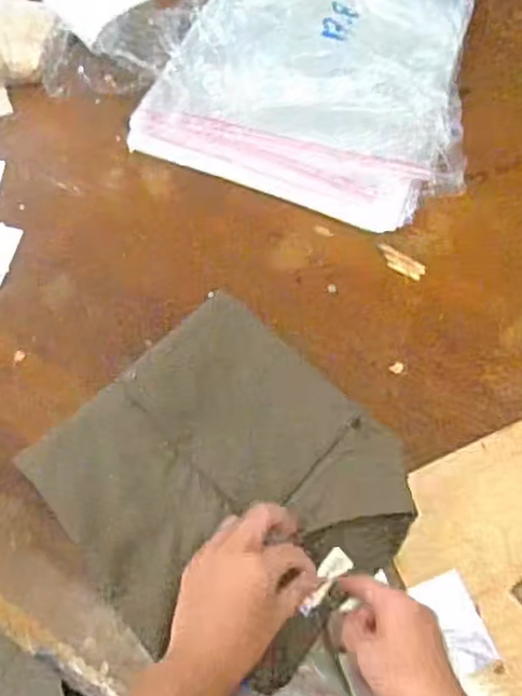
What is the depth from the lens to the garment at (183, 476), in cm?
62.1
